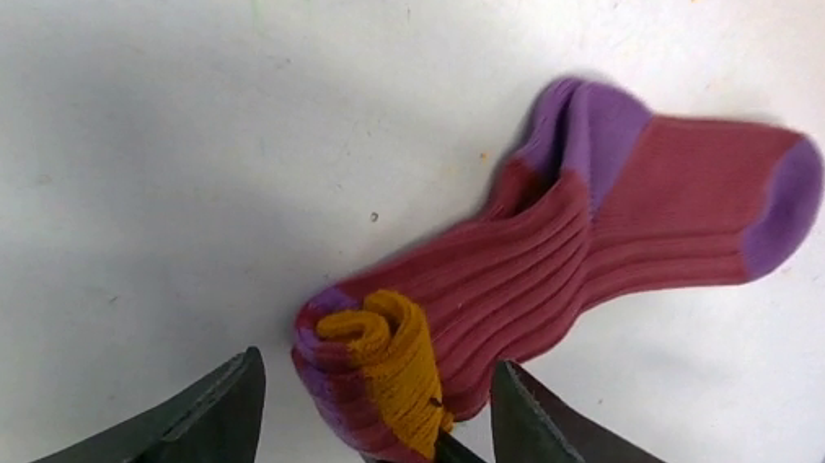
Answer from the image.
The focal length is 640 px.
Question: In this picture, the sock at pixel (620, 199) is left of the gripper or right? Use a full sentence.
Answer: The side of the gripper that the sock at pixel (620, 199) is on is the right.

Question: Find the distance between the sock at pixel (620, 199) and the camera. Use a full sentence.
Answer: The sock at pixel (620, 199) sits 24.4 cm from the camera.

